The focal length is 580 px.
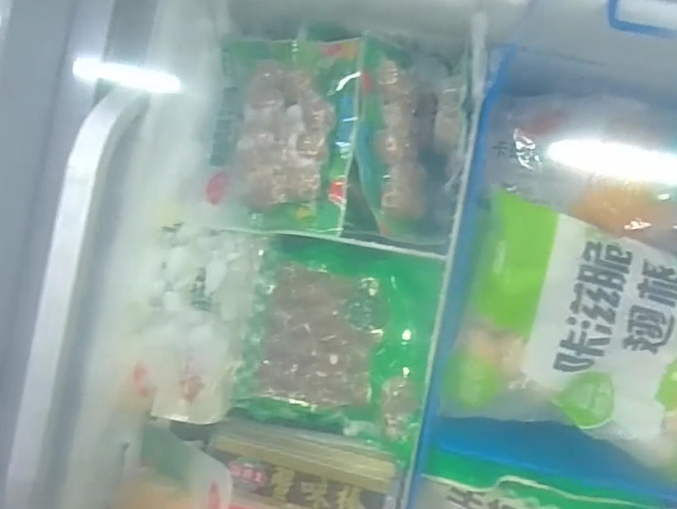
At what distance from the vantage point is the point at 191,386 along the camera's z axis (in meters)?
0.553

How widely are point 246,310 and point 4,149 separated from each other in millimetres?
247

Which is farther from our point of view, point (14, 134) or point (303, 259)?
point (303, 259)

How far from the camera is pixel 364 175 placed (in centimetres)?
56.3

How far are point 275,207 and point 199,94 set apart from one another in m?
0.143

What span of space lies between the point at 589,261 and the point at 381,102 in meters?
0.247

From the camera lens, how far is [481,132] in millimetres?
588

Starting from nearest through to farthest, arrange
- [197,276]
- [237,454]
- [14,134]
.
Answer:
[14,134] → [237,454] → [197,276]

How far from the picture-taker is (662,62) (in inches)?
21.01

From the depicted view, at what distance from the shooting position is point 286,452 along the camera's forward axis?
50.5 centimetres

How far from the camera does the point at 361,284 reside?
0.577 m

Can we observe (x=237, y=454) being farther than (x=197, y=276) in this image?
No

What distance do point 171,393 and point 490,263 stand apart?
0.328m

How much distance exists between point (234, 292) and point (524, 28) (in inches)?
14.15

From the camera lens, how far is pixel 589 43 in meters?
0.534

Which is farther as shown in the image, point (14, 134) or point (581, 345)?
point (581, 345)

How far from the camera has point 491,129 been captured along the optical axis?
0.646 metres

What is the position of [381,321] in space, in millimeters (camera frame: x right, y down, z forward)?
(43, 67, 581)

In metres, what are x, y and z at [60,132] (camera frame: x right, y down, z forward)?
(-0.199, -0.087, 0.416)

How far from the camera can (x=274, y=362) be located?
557 mm

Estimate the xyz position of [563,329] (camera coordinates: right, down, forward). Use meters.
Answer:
(0.201, 0.067, 0.523)

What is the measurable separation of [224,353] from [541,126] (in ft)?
1.409

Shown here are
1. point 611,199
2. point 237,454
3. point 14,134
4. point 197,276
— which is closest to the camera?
point 14,134
